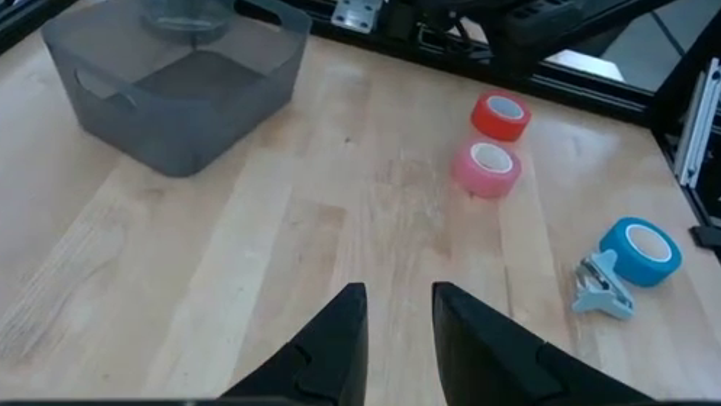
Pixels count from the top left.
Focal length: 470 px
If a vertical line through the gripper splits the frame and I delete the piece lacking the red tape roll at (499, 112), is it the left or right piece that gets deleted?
Left
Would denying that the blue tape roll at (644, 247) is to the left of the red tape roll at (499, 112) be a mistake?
No
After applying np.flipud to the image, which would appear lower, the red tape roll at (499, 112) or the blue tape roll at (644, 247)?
The red tape roll
